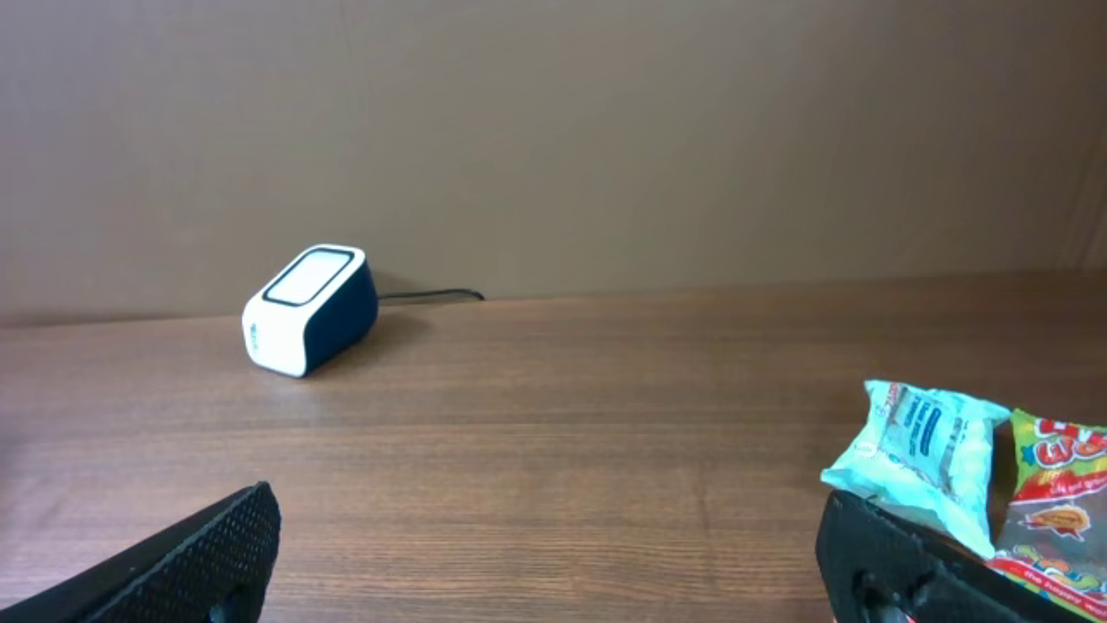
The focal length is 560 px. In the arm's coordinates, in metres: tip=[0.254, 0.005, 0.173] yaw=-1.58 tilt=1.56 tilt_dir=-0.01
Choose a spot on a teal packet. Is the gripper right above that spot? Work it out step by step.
Teal packet: pixel (912, 464)
Spot straight below the gripper: below the picture
Gap right in the picture ~ 0.192 m
Gap up in the picture ~ 0.175 m
Picture right, in the arm's axes = (cos(yaw), sin(yaw)) = (cos(-1.58), sin(-1.58)) = (-0.009, -1.000)
Picture up, in the arm's axes = (-sin(yaw), cos(yaw)) = (1.000, -0.009)
Move = gap right * picture right + gap up * picture up = 0.192 * (-0.009, -1.000) + 0.175 * (1.000, -0.009) = (0.173, -0.194) m
Target = tip + move = (0.254, 0.005) + (0.173, -0.194) = (0.427, -0.189) m
Distance to move = sqrt(0.173**2 + (-0.194)**2) = 0.260 m
Lined up (within 0.02 m)? 0.260 >= 0.02, so no
